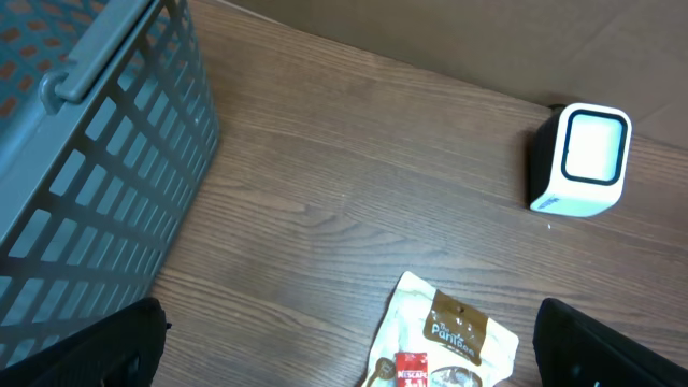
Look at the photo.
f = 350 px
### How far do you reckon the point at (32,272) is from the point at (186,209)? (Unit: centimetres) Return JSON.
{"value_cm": 20.2}

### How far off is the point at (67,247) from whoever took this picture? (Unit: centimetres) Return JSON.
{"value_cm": 21.1}

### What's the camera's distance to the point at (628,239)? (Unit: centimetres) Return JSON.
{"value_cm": 45.9}

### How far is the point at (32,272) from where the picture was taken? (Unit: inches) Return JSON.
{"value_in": 7.6}

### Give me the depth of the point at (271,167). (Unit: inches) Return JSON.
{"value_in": 17.8}

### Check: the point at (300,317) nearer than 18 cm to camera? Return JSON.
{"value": false}

